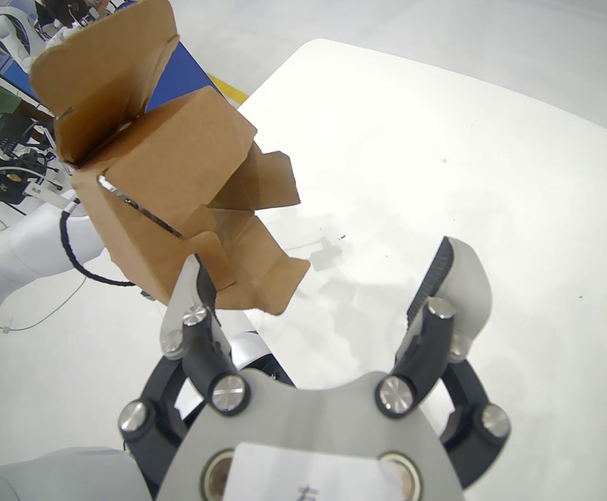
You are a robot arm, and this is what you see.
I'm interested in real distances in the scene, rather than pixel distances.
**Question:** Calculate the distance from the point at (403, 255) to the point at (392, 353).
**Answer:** 0.139 metres.

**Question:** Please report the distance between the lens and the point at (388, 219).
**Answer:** 0.369 metres.

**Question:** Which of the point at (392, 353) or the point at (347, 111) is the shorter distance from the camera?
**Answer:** The point at (392, 353).

